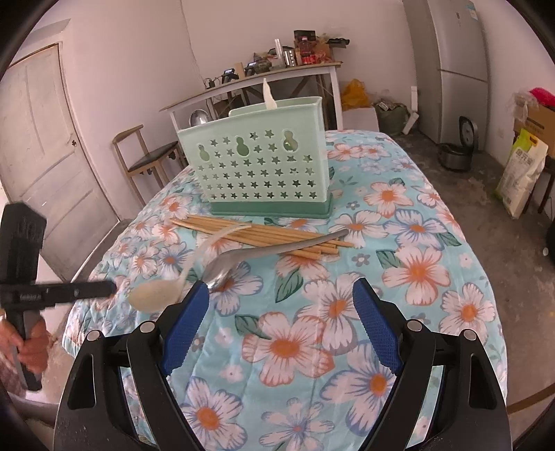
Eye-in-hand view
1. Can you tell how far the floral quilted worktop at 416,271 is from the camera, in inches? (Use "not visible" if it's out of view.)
6.6
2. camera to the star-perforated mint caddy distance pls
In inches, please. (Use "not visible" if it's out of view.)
9.6
